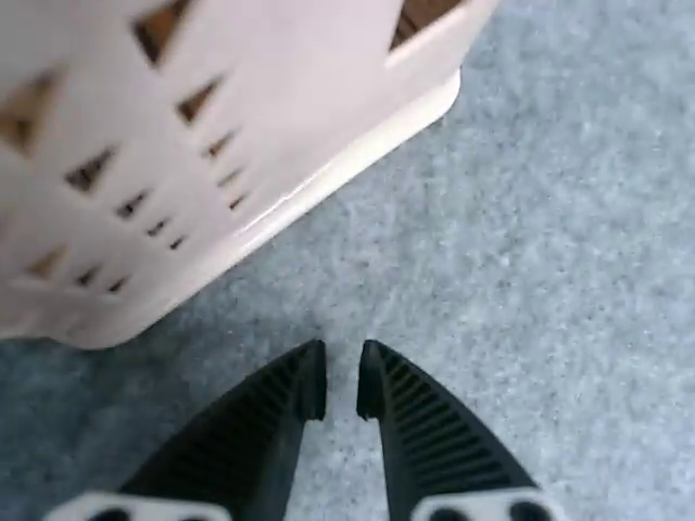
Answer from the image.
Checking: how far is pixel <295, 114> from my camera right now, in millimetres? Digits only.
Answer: 88
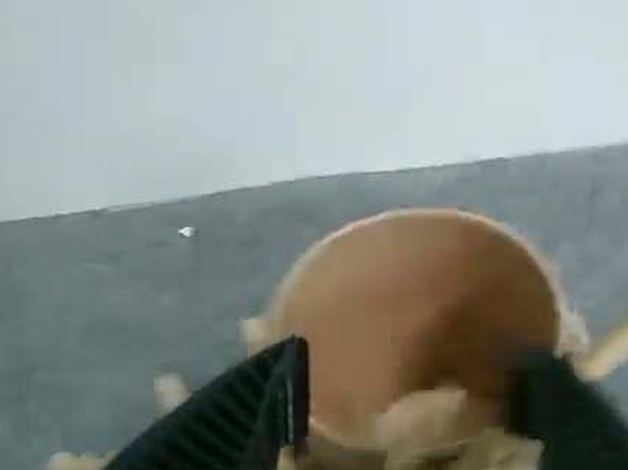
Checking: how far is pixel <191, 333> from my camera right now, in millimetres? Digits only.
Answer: 423
